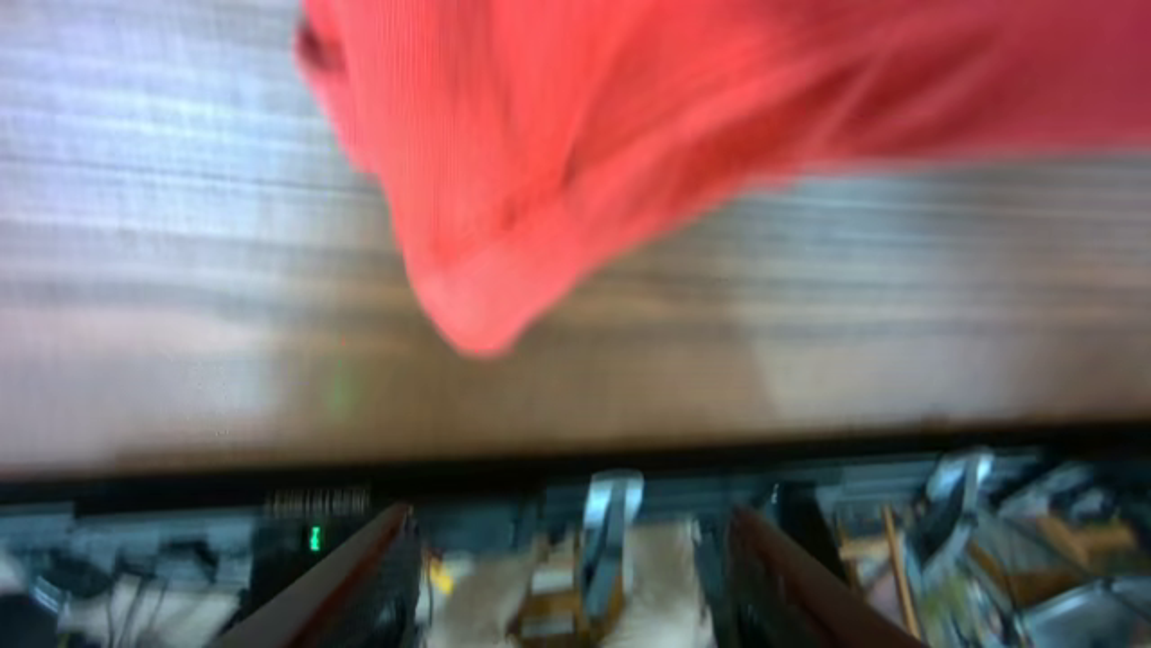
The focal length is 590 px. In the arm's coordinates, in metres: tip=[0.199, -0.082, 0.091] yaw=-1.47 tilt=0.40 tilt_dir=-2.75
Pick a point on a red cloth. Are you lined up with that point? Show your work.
Red cloth: at (553, 123)
Going straight down, the gripper lands at: (531, 179)
Gap right in the picture ~ 0.007 m
Gap up in the picture ~ 0.015 m
Picture right, in the arm's axes = (cos(yaw), sin(yaw)) = (cos(-1.47), sin(-1.47)) = (0.101, -0.995)
Picture up, in the arm's axes = (-sin(yaw), cos(yaw)) = (0.995, 0.101)
Move = gap right * picture right + gap up * picture up = 0.007 * (0.101, -0.995) + 0.015 * (0.995, 0.101) = (0.016, -0.005) m
Goal = tip + move = (0.199, -0.082) + (0.016, -0.005) = (0.215, -0.087) m
Length of the move = sqrt(0.016**2 + (-0.005)**2) = 0.017 m
Lined up (within 0.02 m)? 0.017 < 0.02, so yes
